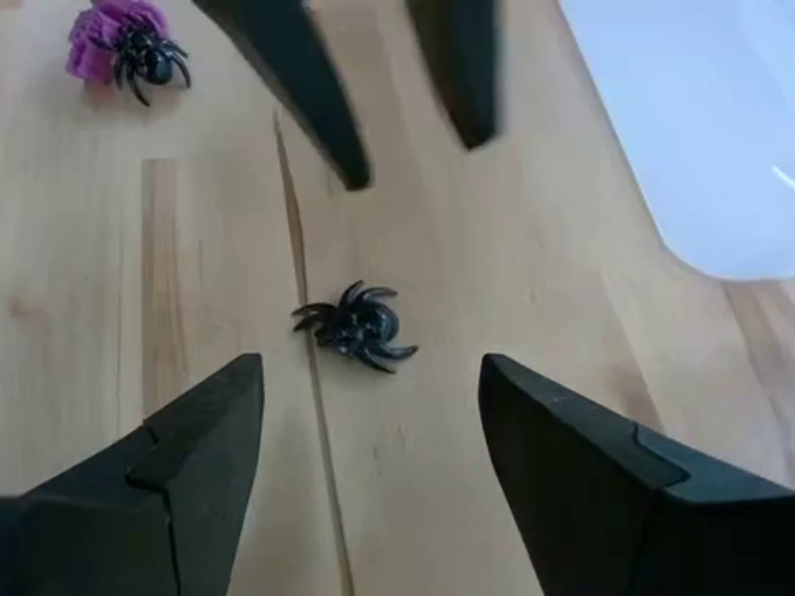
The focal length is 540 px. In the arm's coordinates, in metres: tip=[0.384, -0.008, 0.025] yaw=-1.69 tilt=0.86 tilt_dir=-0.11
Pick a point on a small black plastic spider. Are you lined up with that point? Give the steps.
Small black plastic spider: at (356, 323)
Where the gripper would land, going straight down: (373, 427)
Error right in the image ≈ -0.003 m
Error up in the image ≈ 0.028 m
Image right, in the arm's axes = (cos(yaw), sin(yaw)) = (cos(-1.69), sin(-1.69)) = (-0.119, -0.993)
Image up, in the arm's axes = (-sin(yaw), cos(yaw)) = (0.993, -0.119)
Move = error right · image right + error up · image up = -0.003 · (-0.119, -0.993) + 0.028 · (0.993, -0.119) = (0.028, 0.000) m
Goal = tip + move = (0.384, -0.008) + (0.028, 0.000) = (0.412, -0.008) m
Length of the move = √(0.028² + 0.000²) = 0.028 m
Lined up (within 0.02 m)? 0.028 ≥ 0.02, so no
